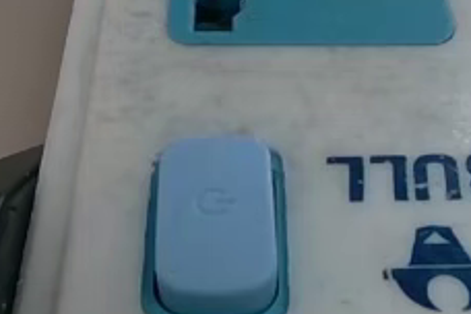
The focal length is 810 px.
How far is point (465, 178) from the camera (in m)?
0.080
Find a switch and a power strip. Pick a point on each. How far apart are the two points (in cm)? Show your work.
Switch: at (217, 248), depth ≈ 7.2 cm
Power strip: at (329, 302), depth ≈ 7.1 cm
Offset across the image ≈ 1.1 cm
Depth offset = 7.2 − 7.1 = 0.1 cm
Total distance = √(offset across the image² + depth offset²) = √(1.1² + 0.1²) = 1.1 cm
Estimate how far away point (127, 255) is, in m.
0.074
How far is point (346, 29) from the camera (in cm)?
9.5
